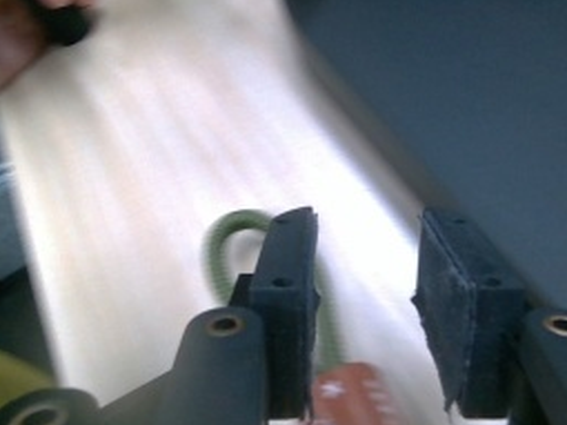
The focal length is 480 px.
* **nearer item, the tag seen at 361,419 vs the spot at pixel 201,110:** the tag seen at 361,419
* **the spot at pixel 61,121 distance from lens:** 24.4 cm
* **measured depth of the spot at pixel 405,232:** 16.0 cm
